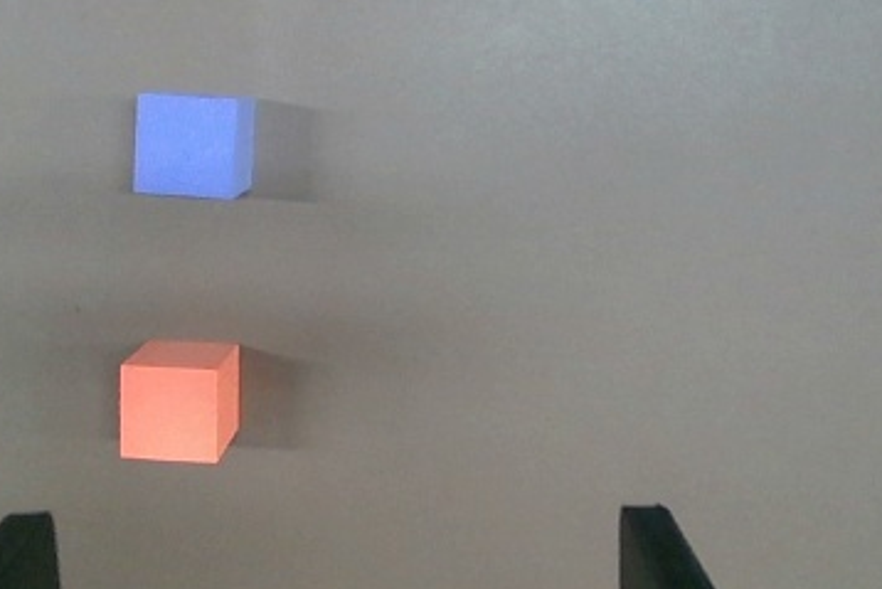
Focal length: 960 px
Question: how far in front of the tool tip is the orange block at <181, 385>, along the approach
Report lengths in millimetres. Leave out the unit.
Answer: 413

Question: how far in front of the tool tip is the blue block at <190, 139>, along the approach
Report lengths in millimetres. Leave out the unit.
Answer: 410

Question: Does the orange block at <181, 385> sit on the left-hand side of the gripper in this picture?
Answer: Yes.

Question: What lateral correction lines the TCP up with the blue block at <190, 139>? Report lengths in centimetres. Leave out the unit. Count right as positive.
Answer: -11.1

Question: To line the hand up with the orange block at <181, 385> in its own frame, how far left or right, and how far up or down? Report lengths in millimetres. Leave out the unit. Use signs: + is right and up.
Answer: -122, -116

